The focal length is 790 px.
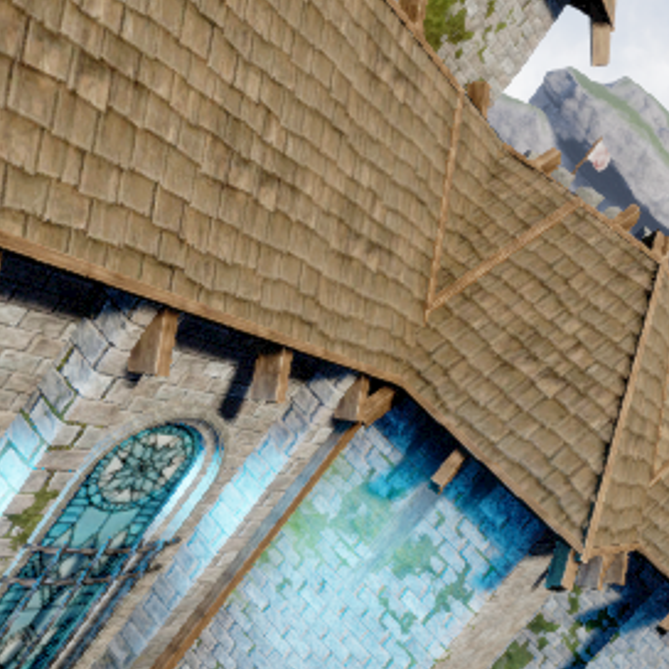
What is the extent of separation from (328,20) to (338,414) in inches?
155

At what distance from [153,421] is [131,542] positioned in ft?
6.72

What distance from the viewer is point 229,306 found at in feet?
22.9

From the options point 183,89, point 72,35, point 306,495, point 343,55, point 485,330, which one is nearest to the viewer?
point 72,35

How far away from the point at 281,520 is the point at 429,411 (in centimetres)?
264

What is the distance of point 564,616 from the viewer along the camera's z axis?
11.0 m

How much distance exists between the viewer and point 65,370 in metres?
6.75

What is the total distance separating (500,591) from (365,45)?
6070 mm

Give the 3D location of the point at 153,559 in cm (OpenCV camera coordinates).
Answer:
(-193, 252, 896)

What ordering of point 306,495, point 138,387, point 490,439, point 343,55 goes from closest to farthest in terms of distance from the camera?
1. point 138,387
2. point 343,55
3. point 490,439
4. point 306,495

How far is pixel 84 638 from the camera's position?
951 centimetres

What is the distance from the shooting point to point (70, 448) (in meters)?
6.87

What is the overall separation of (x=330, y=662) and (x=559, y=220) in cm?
654

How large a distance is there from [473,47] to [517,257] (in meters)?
3.82

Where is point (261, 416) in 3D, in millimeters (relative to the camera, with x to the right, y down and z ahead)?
(-755, 967, 9097)

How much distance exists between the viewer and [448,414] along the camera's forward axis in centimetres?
901

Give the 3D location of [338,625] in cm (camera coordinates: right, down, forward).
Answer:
(5, 368, 966)

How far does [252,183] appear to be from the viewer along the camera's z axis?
715cm

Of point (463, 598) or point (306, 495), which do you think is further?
point (306, 495)

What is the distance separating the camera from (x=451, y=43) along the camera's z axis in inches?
472

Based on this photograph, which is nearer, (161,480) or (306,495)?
(161,480)

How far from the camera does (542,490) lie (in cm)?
826

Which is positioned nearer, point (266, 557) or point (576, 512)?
point (576, 512)
